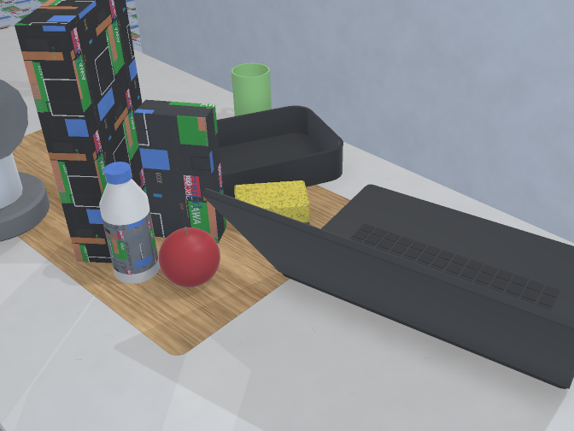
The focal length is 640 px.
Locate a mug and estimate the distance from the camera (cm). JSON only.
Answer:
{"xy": [251, 88], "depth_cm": 107.5}

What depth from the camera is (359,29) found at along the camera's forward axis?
130.3cm

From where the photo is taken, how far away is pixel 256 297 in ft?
2.572

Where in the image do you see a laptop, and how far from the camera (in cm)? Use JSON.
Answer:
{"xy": [434, 292], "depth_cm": 55.0}

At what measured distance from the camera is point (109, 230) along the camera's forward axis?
30.35 inches

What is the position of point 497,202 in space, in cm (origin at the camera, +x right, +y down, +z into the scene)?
(40.3, -2.5, 122.5)

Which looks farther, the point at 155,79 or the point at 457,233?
the point at 155,79

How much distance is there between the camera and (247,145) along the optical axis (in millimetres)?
1099

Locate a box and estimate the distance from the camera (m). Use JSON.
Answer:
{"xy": [84, 105], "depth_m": 0.725}

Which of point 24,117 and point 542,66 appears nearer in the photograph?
point 24,117

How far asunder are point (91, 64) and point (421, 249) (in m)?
0.462

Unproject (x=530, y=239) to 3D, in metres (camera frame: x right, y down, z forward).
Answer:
(0.323, 0.031, 0.847)

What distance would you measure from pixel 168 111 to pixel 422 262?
366mm

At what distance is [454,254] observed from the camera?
0.824 meters

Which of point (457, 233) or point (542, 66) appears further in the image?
point (542, 66)

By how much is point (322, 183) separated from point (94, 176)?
1.194ft

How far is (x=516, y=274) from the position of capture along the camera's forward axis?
0.789 metres

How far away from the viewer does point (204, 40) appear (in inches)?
67.41

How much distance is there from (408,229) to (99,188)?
0.404 meters

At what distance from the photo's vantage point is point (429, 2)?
1.157 metres
